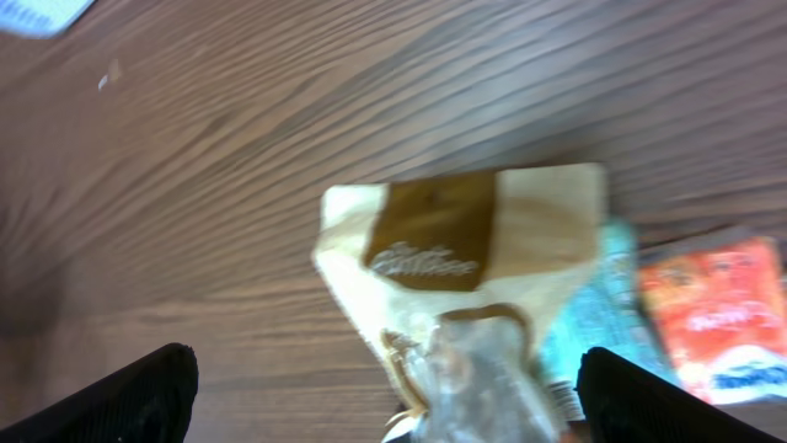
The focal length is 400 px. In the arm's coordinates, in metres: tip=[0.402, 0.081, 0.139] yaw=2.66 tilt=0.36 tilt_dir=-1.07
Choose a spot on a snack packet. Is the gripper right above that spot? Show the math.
Snack packet: pixel (708, 282)
Spot straight below the gripper: (454, 248)
Error right in the picture ≈ 0.110 m
Error up in the picture ≈ -0.010 m
Picture right, in the arm's axes = (cos(yaw), sin(yaw)) = (cos(2.66), sin(2.66)) = (-0.886, 0.463)
Picture up, in the arm's axes = (-sin(yaw), cos(yaw)) = (-0.463, -0.886)
Move = error right · picture right + error up · picture up = 0.110 · (-0.886, 0.463) + (-0.010) · (-0.463, -0.886) = (-0.093, 0.060) m
New position = tip + move = (0.402, 0.081) + (-0.093, 0.060) = (0.309, 0.141) m
Distance to move = √((-0.093)² + 0.060²) = 0.111 m
Lined up (within 0.02 m)? 0.111 ≥ 0.02, so no
